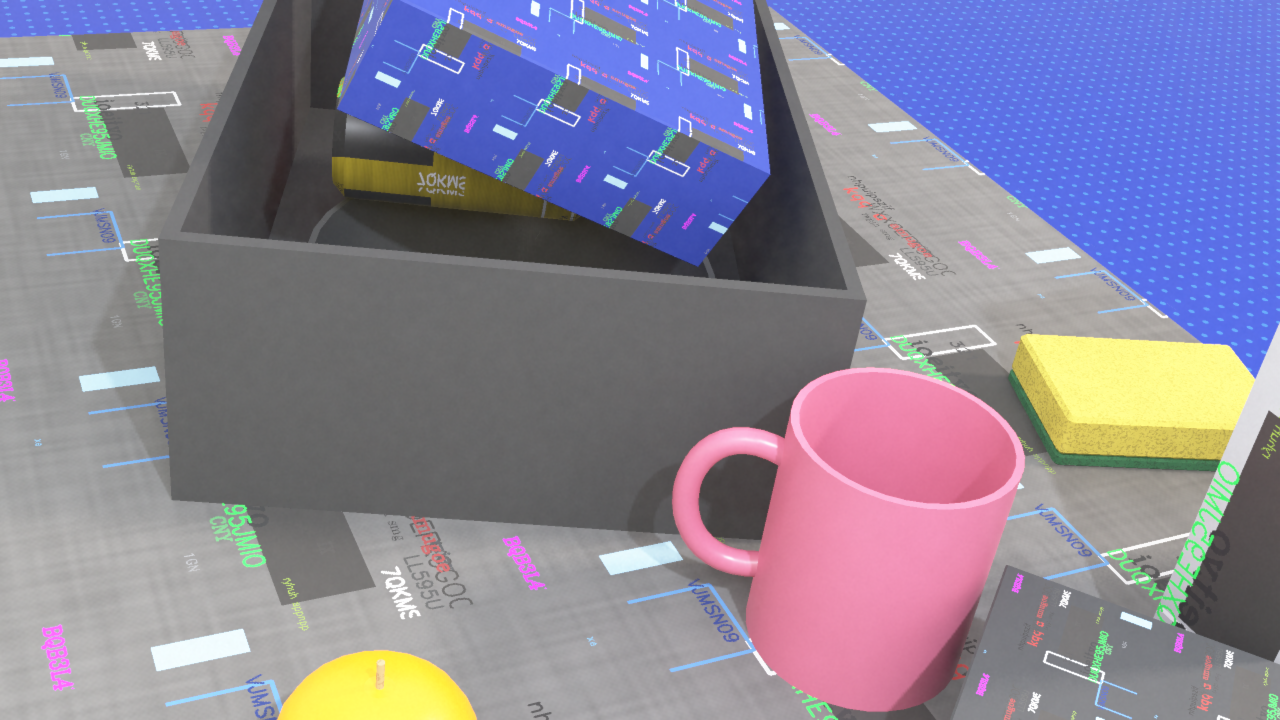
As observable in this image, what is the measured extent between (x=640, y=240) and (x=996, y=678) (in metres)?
0.24

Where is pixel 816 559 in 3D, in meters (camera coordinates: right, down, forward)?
(0.062, 0.070, 0.532)

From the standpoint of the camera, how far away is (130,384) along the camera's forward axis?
664mm

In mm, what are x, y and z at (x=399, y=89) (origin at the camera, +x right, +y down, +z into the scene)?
(-94, -106, 590)

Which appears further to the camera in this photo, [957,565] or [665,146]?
[665,146]

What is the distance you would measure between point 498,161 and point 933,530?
0.23 m

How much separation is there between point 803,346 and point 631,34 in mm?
157

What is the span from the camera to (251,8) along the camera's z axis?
3.25m

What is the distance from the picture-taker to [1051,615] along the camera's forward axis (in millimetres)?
525

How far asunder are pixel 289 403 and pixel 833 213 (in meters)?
0.23

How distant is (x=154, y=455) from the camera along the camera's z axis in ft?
2.05

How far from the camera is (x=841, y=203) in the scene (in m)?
0.91

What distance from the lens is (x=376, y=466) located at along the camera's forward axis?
60.0cm

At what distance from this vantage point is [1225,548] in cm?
54.1

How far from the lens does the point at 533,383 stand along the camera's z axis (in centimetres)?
58.1

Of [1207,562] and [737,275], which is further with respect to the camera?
[737,275]

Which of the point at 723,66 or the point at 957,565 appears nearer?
the point at 957,565
